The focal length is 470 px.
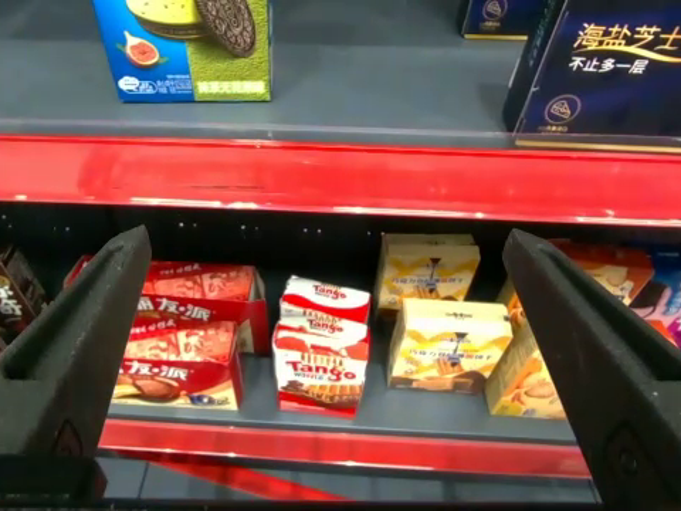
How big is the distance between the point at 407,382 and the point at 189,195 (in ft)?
1.48

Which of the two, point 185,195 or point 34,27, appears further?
point 34,27

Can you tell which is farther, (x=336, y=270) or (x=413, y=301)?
(x=336, y=270)

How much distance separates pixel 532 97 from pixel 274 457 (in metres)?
0.55

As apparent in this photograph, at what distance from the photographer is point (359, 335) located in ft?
1.68

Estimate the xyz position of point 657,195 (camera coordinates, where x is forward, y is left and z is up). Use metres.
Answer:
(0.285, -0.182, 0.035)

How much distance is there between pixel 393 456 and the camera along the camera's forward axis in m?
0.63

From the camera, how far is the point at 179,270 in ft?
1.94

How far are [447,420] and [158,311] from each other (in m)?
0.40

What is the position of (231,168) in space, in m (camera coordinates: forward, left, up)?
(0.271, 0.065, 0.052)

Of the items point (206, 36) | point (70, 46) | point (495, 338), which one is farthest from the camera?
point (495, 338)

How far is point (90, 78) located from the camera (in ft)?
1.00

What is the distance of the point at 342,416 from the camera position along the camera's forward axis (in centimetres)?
61.2

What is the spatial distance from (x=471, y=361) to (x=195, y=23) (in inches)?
19.73

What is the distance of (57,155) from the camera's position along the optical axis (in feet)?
0.86

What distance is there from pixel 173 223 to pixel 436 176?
0.55 meters

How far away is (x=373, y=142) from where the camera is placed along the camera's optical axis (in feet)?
0.88

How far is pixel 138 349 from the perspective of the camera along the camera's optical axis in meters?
0.53

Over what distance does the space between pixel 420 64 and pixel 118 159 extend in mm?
215

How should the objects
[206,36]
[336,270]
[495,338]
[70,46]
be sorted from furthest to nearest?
[336,270]
[495,338]
[70,46]
[206,36]

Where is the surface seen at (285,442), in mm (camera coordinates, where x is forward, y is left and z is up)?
(612, 74, -248)

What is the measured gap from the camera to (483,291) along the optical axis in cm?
71.3

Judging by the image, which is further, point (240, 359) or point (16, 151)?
point (240, 359)
